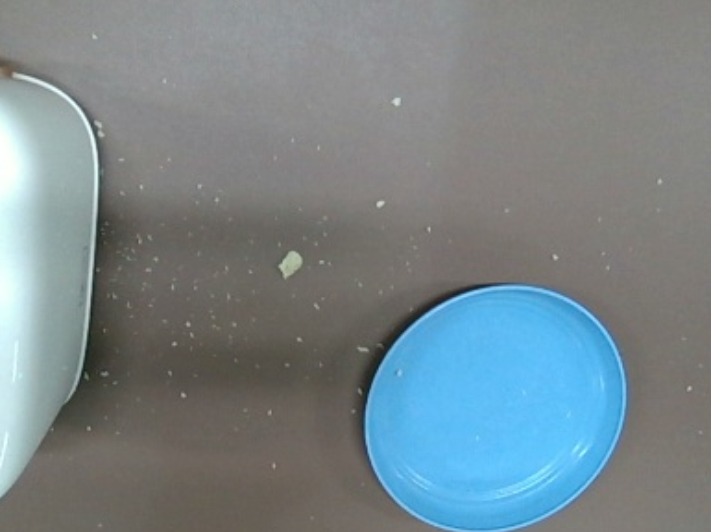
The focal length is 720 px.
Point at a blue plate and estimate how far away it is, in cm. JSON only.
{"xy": [497, 399], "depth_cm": 54.1}
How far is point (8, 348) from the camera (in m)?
0.336
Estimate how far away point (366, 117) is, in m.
0.482
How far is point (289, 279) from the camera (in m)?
0.507
